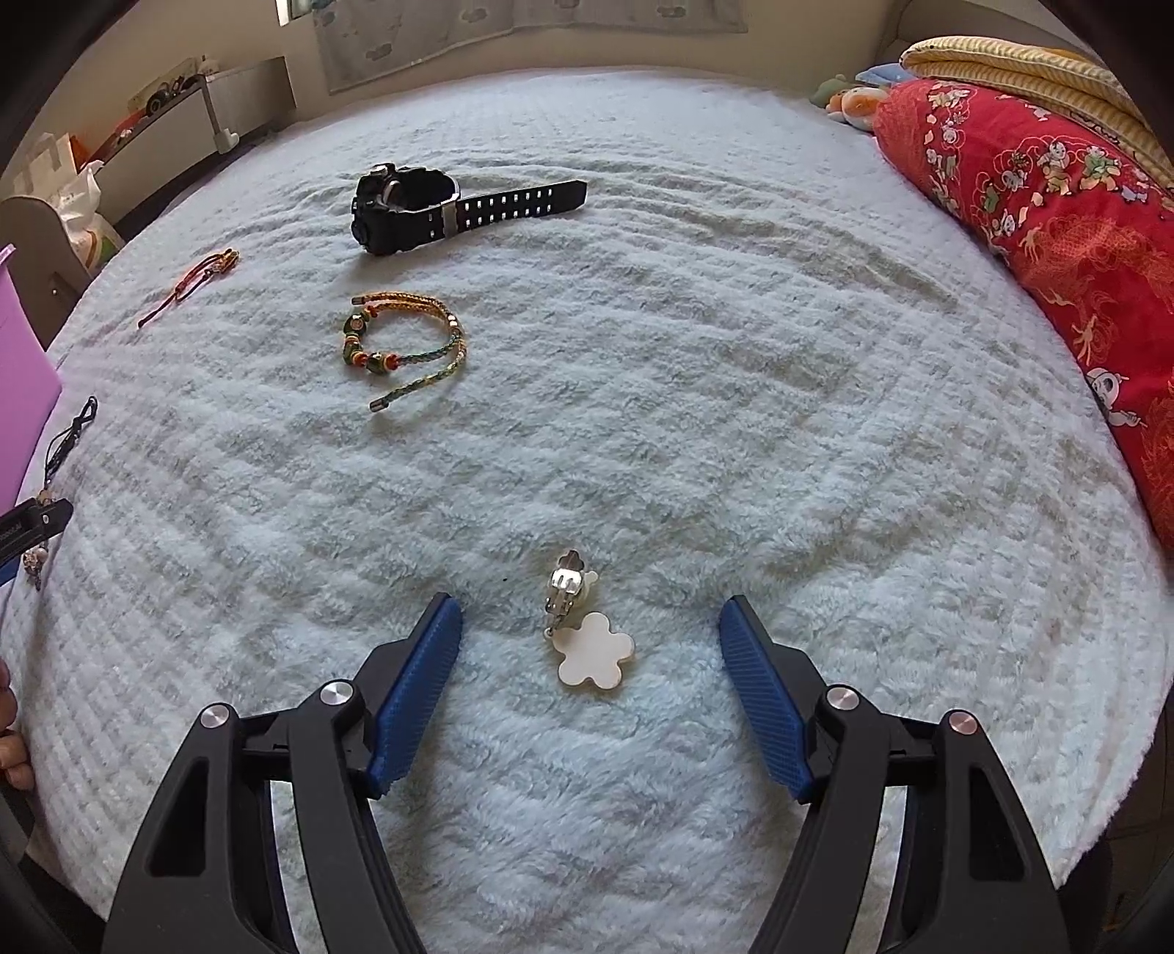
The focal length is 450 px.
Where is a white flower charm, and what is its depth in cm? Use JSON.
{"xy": [593, 650], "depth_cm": 10.5}
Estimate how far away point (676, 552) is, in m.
0.119
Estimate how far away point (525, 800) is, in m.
0.087
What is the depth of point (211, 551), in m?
0.116
